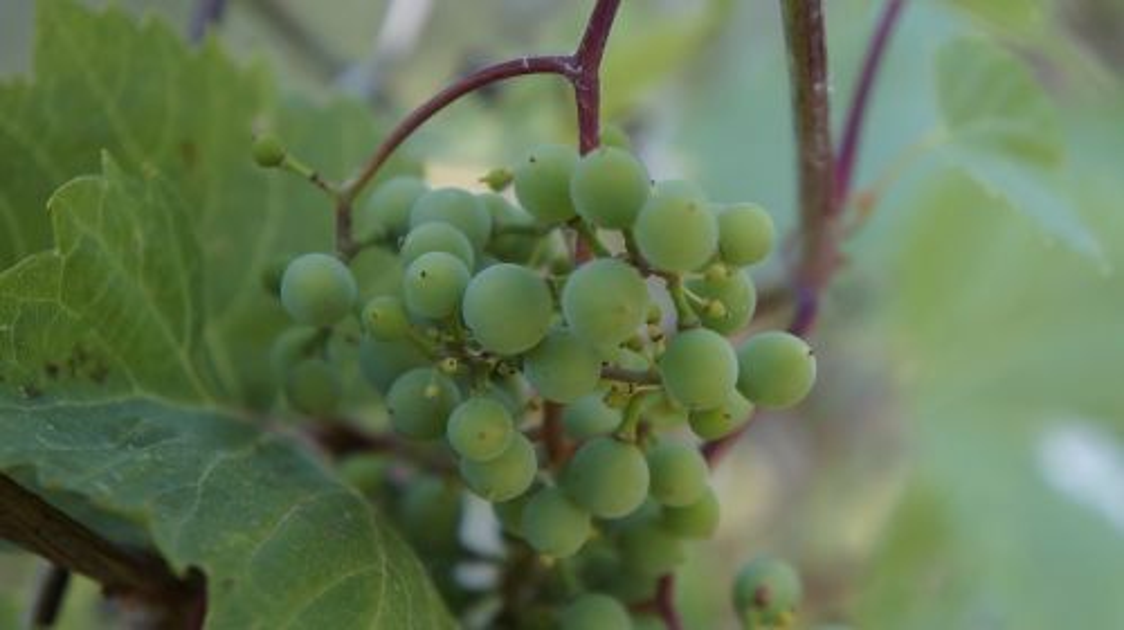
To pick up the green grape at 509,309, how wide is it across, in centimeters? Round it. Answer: Around 1 cm across.
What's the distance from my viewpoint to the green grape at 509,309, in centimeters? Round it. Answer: Somewhere near 26 cm.
